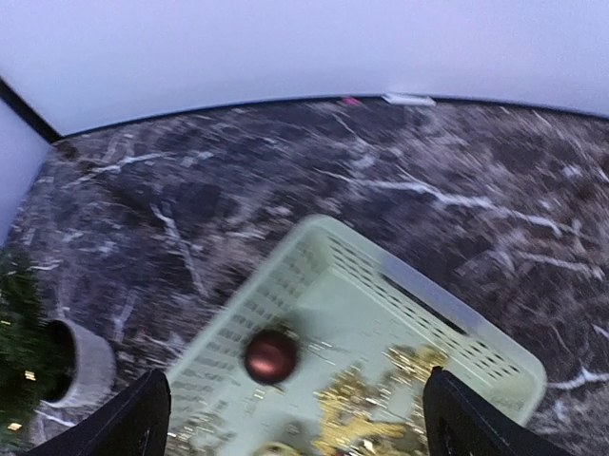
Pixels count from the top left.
In the approach direction, what's the distance between the fingertips and the beige basket @ (x=347, y=294), in cm? Answer in a sentence.
The forward distance from the fingertips along the tool axis to the beige basket @ (x=347, y=294) is 17.7cm.
lateral offset of the beige basket @ (x=347, y=294) from the gripper fingers, in cm? Answer in a sentence.
Measured left/right from the fingertips, the beige basket @ (x=347, y=294) sits 4.7cm right.
